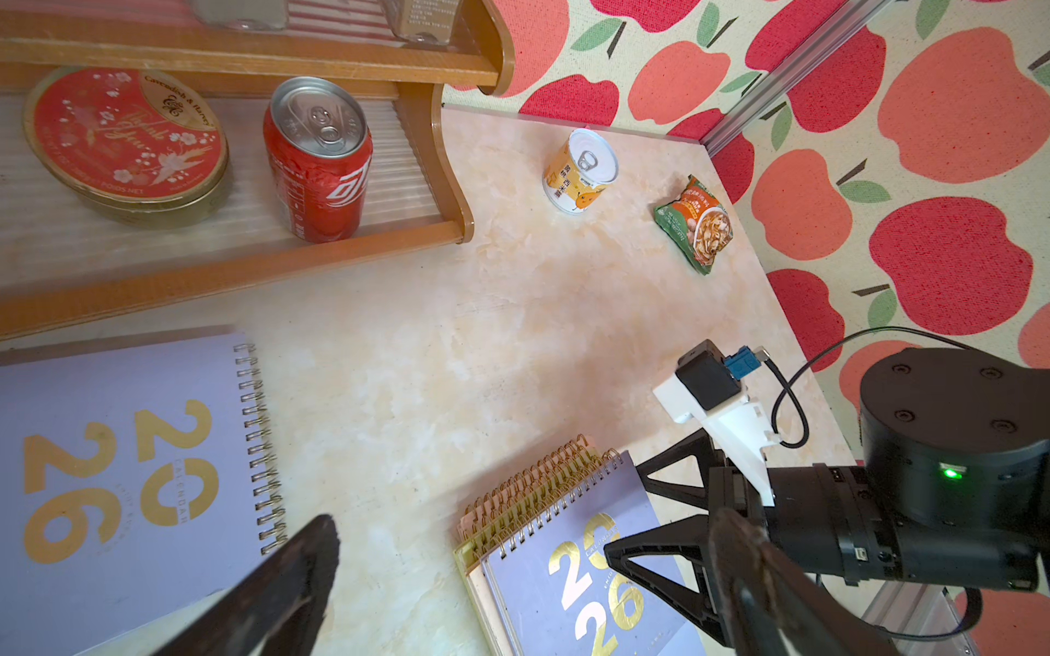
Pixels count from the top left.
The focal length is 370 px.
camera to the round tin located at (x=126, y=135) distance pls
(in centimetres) 24.3 centimetres
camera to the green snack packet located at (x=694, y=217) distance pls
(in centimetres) 55.3 centimetres
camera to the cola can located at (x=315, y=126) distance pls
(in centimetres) 22.8 centimetres
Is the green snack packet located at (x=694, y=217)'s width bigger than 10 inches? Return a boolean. false
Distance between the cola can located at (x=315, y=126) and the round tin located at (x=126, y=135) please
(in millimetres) 135 millimetres
